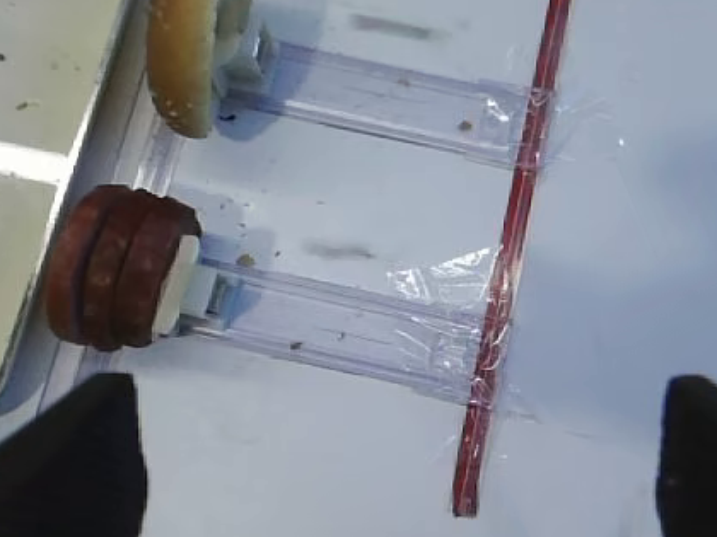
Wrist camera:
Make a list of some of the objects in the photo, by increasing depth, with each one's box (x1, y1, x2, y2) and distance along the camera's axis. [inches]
- brown burger patty: [46, 186, 131, 344], 12.3 in
- brown burger patty: [82, 189, 160, 351], 12.4 in
- brown burger patty: [111, 198, 201, 348], 12.5 in
- clear plastic rail: [178, 254, 481, 402], 14.4 in
- clear plastic rail: [220, 44, 545, 169], 15.3 in

